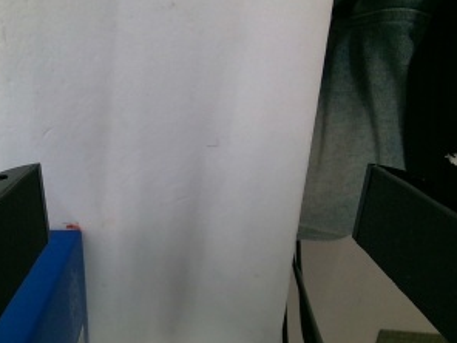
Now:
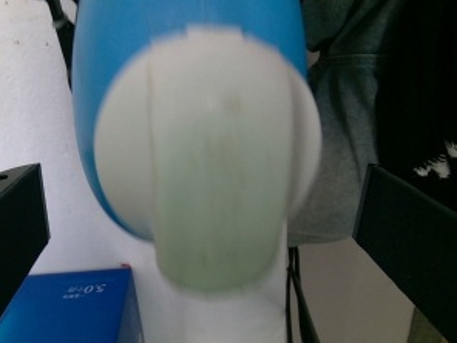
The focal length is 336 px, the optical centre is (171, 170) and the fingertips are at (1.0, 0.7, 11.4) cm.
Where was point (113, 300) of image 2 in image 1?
[46, 269]
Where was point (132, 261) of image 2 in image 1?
[83, 222]
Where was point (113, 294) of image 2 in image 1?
[48, 261]
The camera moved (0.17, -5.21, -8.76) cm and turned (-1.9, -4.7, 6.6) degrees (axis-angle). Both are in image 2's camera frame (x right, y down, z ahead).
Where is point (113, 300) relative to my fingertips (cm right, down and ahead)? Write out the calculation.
Match in image 1: (46, 269)
Lens distortion: small
Without the rotation = (46, 269) rotated by (1.9, 4.7, -6.6) degrees = (89, 266)
Shift in y = 266 − 300 = -34 px
Pixels from centre = 266 − 170 = 96 px
Depth = (focal length × move down − pixels from centre × move ahead) ÷ shift = (336 × (-5.21) − 96 × (-8.76)) ÷ (-34) = (-1750.56 − (-840.96)) ÷ (-34) = -909.6 ÷ (-34) = 26.8 cm
Right of the camera = (x − centre x) × depth ÷ focal length = (113 − 171) × 26.8 ÷ 336 = -4.6 cm
Down from the camera = (y − centre y) × depth ÷ focal length = (300 − 170) × 26.8 ÷ 336 = 10.4 cm
From the fingertips = (right, down, depth) − fingertips = (-4.6, 10.4, 26.8) − (1.0, 0.7, 11.4) = (-5.6, 9.7, 15.4) cm
Between the fingers? no
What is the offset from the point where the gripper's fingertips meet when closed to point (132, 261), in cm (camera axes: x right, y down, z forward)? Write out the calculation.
Match in image 1: (83, 222)
Lens distortion: small
Without the rotation = (83, 222) rotated by (1.9, 4.7, -6.6) degrees = (118, 218)
Shift in y = 218 − 261 = -43 px
Pixels from centre = 218 − 170 = 48 px
Depth = (focal length × move down − pixels from centre × move ahead) ÷ shift = (336 × (-5.21) − 48 × (-8.76)) ÷ (-43) = (-1750.56 − (-420.48)) ÷ (-43) = -1330.08 ÷ (-43) = 30.9 cm
Right of the camera = (x − centre x) × depth ÷ focal length = (132 − 171) × 30.9 ÷ 336 = -3.6 cm
Down from the camera = (y − centre y) × depth ÷ focal length = (261 − 170) × 30.9 ÷ 336 = 8.4 cm
From the fingertips = (right, down, depth) − fingertips = (-3.6, 8.4, 30.9) − (1.0, 0.7, 11.4) = (-4.6, 7.7, 19.5) cm
Between the fingers? no
